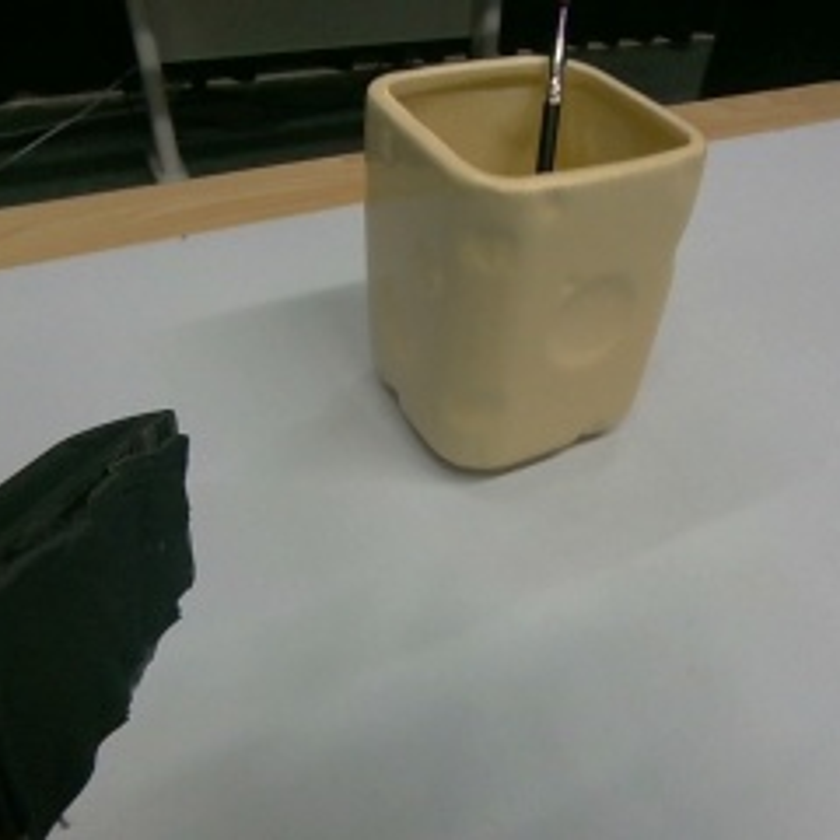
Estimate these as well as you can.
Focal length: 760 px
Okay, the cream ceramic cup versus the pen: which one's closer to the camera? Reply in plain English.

The cream ceramic cup is the nearer one.

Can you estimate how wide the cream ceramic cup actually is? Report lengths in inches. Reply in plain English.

About 3.8 inches.

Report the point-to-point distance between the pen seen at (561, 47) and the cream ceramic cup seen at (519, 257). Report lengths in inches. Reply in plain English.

It's about 4.0 inches.

